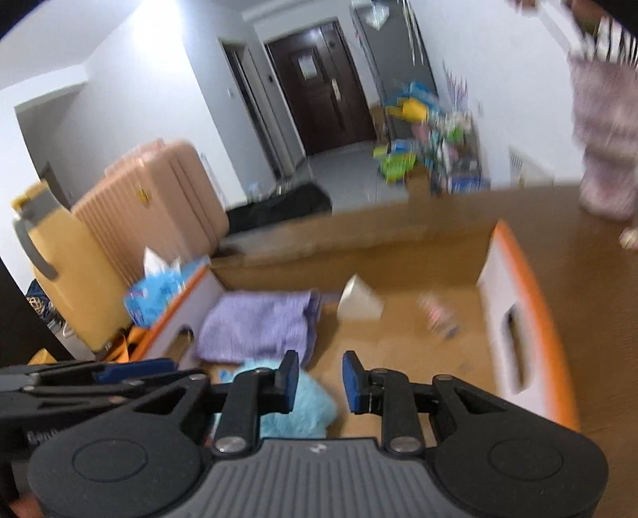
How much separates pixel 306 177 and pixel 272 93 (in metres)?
1.51

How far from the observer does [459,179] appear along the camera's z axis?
5.538ft

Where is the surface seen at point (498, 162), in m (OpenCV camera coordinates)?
(0.952, -0.669, 1.273)

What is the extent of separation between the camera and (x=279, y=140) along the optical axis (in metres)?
3.65

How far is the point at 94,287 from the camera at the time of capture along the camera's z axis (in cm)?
39.0

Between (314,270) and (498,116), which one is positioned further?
(498,116)

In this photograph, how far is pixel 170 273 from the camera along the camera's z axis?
37.5cm

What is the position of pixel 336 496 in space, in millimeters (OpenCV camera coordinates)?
(3, 36, 42)

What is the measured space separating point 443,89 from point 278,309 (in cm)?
250.5

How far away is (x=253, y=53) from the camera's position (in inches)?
122.04

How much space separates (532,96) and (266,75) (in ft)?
13.12

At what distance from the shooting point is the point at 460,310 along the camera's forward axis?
0.26 m

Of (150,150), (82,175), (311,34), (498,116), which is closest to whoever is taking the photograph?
(150,150)

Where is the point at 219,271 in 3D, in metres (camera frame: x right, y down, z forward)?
(-0.123, -0.020, 0.348)

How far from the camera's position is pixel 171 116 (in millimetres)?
2209

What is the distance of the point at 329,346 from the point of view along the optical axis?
27.8 centimetres

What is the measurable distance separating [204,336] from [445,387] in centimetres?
27.2

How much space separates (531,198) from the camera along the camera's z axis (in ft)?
1.21

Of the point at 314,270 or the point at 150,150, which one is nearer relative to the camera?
the point at 314,270

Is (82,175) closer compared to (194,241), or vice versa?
(194,241)

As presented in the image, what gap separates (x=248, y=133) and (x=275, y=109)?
113.1cm

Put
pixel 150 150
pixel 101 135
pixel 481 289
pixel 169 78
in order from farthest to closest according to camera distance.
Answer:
1. pixel 101 135
2. pixel 169 78
3. pixel 150 150
4. pixel 481 289

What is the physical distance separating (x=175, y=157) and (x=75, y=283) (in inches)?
10.56
